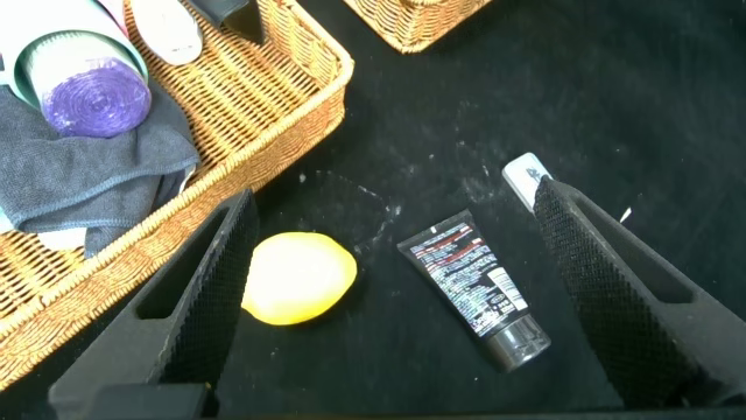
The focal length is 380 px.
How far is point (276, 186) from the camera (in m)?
0.334
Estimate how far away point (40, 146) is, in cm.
23.4
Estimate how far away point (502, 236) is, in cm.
34.8
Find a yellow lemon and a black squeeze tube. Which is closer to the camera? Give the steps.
Yellow lemon: pixel (304, 267), depth ~ 26.0 cm
Black squeeze tube: pixel (449, 252), depth ~ 31.9 cm
Compare the depths: 26.0 < 31.9
Answer: yellow lemon
